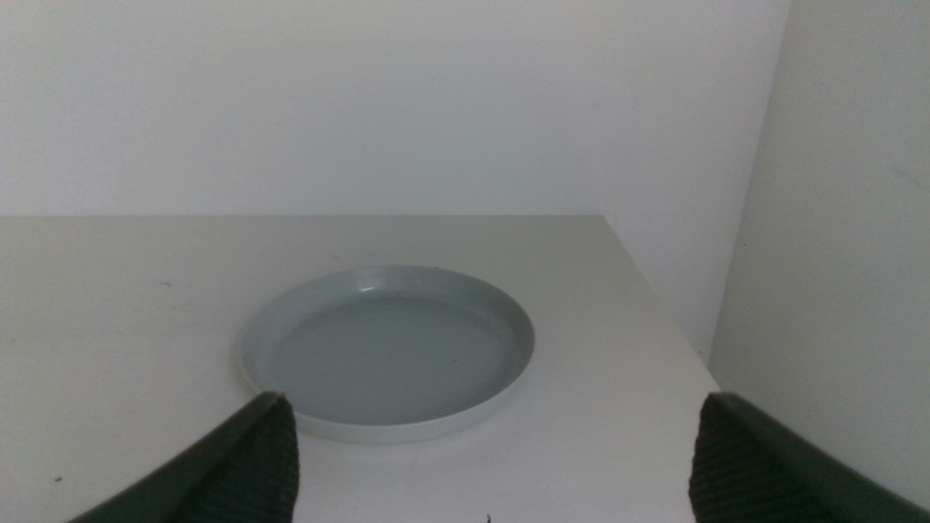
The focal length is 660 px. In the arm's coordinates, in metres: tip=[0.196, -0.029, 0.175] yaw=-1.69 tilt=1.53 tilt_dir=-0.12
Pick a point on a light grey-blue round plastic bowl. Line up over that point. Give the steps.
Light grey-blue round plastic bowl: pixel (388, 346)
Spot straight below the gripper: below the picture
Offset right in the picture ~ -0.060 m
Offset up in the picture ~ 0.288 m
Picture right, in the arm's axes = (cos(yaw), sin(yaw)) = (cos(-1.69), sin(-1.69)) = (-0.119, -0.993)
Picture up, in the arm's axes = (-sin(yaw), cos(yaw)) = (0.993, -0.119)
Move = offset right * picture right + offset up * picture up = -0.060 * (-0.119, -0.993) + 0.288 * (0.993, -0.119) = (0.293, 0.025) m
Target = tip + move = (0.196, -0.029) + (0.293, 0.025) = (0.489, -0.004) m
Distance to move = sqrt(0.293**2 + 0.025**2) = 0.294 m
Already lined up (within 0.02 m)? 0.294 >= 0.02, so no
